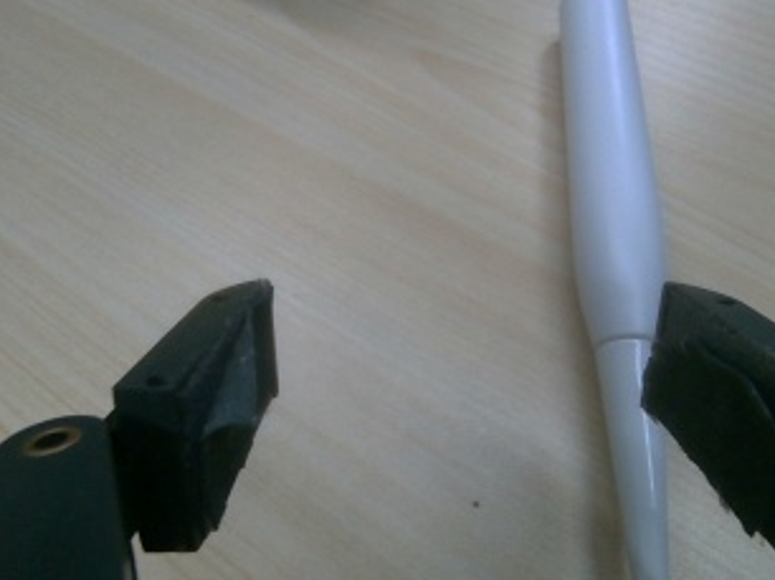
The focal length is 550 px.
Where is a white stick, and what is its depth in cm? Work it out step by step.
Pixel: (614, 211)
Edges: (576, 279), (664, 274)
Apparent size = √((664 − 576)² + (279 − 274)²) = 88 px
Physical size ≈ 2.5 cm
Distance from the camera = focal length × physical size / apparent size = 550 × 2.5 / 88 = 15.6 cm
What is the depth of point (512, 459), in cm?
14.2
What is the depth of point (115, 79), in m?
0.207
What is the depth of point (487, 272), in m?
0.171
